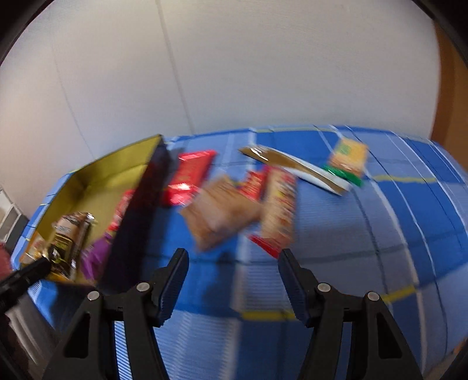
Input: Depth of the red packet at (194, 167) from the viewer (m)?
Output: ~0.254 meters
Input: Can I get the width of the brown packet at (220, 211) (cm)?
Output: ~6.0 centimeters
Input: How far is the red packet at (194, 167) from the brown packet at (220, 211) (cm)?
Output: ~12.2 centimeters
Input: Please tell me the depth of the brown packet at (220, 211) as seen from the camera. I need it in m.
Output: ~0.158 meters
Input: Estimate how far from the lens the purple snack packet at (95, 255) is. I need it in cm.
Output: ~14.0 centimeters
